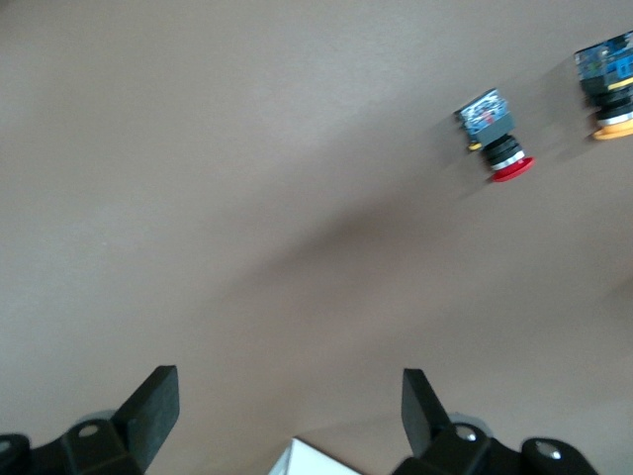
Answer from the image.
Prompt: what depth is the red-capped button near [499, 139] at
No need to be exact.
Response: 34 centimetres

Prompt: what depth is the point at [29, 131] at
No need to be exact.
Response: 40 centimetres

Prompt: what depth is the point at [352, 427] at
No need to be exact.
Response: 48 centimetres

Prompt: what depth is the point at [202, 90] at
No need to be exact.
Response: 37 centimetres

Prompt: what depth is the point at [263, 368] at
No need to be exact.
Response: 46 centimetres

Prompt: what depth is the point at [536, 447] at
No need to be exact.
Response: 10 centimetres

